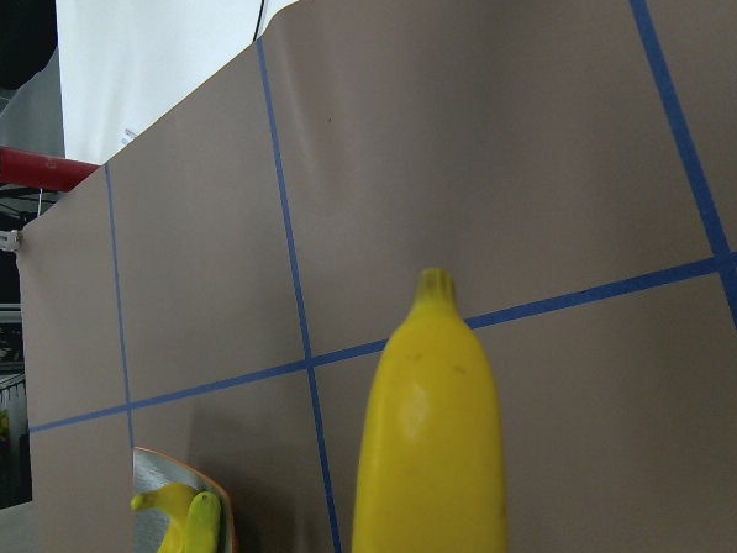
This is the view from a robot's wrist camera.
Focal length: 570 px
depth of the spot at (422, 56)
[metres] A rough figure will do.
approx. 0.54m
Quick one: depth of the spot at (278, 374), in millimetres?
approx. 651mm
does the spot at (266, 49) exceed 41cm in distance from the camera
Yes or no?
yes
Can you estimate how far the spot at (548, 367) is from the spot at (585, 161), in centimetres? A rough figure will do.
approx. 16cm
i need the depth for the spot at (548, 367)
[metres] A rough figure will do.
approx. 0.45m
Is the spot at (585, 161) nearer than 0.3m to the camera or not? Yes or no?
no
